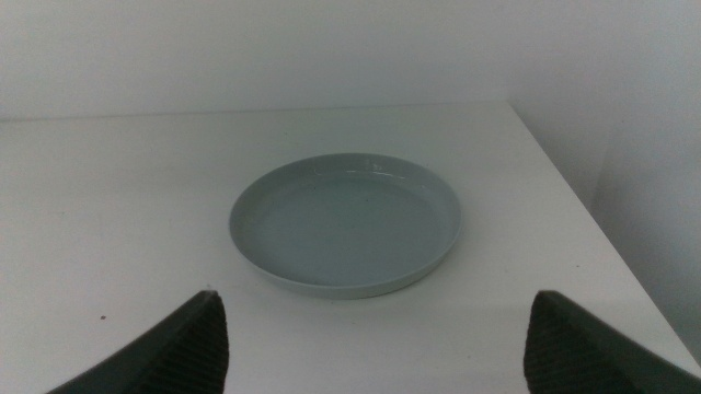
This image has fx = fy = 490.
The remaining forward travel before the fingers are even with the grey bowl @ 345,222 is 0.274 meters.
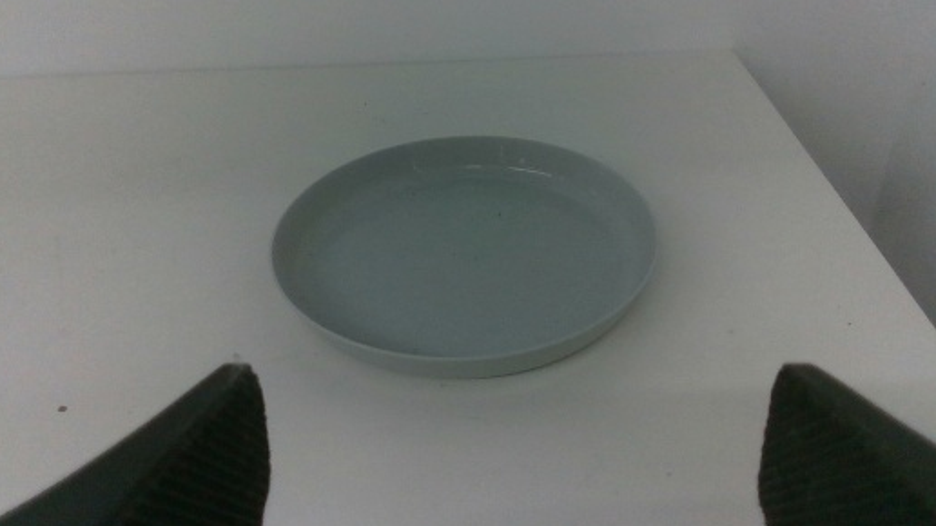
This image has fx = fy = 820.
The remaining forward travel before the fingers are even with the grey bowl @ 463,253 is 0.273 meters.
